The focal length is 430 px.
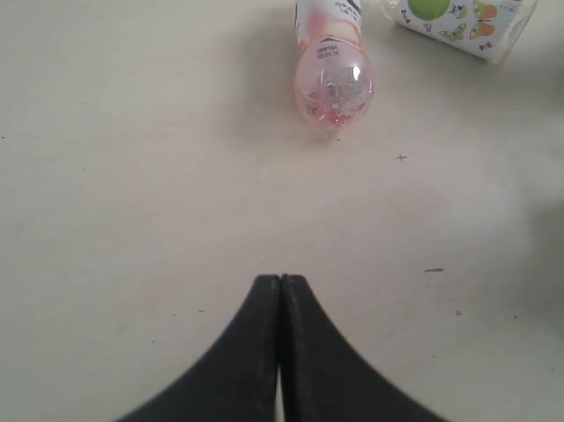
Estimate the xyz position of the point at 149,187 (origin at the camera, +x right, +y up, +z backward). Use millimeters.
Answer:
(-102, 18, -333)

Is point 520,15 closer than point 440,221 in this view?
No

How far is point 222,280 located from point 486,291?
0.182 meters

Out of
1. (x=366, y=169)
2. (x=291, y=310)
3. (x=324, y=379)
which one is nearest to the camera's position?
(x=324, y=379)

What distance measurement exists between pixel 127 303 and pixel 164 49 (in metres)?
0.266

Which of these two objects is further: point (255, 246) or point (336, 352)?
point (255, 246)

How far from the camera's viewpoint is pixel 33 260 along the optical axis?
294 millimetres

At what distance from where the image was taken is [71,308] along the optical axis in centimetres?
27.8

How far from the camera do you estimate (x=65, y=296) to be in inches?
11.08

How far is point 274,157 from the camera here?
1.184 ft

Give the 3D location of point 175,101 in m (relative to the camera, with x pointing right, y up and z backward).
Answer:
(-0.096, 0.099, -0.390)

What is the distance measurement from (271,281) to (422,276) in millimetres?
224

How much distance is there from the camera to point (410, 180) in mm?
358

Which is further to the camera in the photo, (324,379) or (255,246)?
(255,246)

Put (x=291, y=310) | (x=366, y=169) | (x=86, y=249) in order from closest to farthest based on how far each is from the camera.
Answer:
(x=291, y=310) < (x=86, y=249) < (x=366, y=169)

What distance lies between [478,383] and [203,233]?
0.660 ft

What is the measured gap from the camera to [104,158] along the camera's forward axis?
13.61 inches

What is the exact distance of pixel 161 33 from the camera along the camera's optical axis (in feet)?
1.456

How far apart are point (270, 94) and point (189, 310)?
0.218 metres

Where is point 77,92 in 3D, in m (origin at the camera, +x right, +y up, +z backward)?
(-0.182, 0.106, -0.386)

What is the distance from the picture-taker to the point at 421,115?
404 mm

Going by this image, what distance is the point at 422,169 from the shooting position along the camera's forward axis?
36.6 cm

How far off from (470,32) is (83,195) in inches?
15.55
